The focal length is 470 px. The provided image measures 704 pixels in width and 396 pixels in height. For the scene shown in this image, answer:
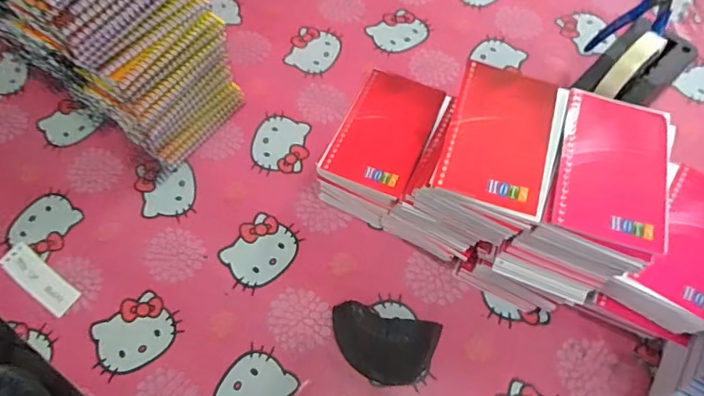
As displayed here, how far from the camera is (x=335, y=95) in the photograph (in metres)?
0.62

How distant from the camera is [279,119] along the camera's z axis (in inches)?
23.94

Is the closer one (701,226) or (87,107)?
(701,226)

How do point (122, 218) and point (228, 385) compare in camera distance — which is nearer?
point (228, 385)

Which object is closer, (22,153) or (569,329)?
(569,329)

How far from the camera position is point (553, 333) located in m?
0.48

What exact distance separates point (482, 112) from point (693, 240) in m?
0.21

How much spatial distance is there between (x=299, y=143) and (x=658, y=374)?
449 mm

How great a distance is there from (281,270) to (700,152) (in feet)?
1.71

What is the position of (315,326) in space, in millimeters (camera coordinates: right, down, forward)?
(-38, 133, 489)

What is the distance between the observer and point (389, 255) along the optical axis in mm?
523

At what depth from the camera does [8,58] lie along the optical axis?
0.65 m

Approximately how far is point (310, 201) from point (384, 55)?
24.4 cm

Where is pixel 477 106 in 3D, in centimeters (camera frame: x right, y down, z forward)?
(10.5, -7.7, 40.0)

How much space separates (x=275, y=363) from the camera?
18.58 inches

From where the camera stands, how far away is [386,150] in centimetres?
45.1

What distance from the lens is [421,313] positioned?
19.45 inches

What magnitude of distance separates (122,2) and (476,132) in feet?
1.06

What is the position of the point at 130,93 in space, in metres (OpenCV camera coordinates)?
(-0.222, -0.104, 0.465)

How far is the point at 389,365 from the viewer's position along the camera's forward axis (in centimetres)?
46.4

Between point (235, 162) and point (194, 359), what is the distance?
0.23 meters

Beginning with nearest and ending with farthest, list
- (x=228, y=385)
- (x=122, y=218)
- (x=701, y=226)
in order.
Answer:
(x=701, y=226) < (x=228, y=385) < (x=122, y=218)

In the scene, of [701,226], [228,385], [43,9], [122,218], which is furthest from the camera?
[122,218]
